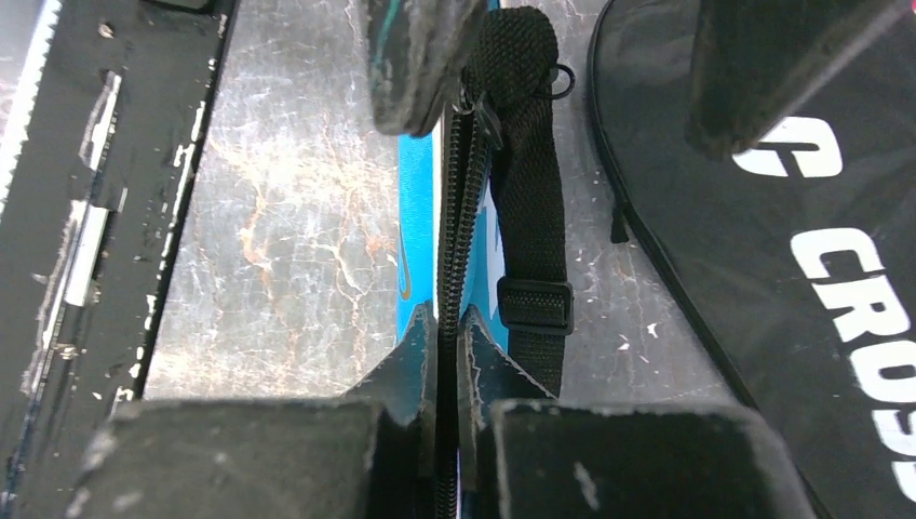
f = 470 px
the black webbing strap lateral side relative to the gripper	Right.
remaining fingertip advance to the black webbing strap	1.6 centimeters.
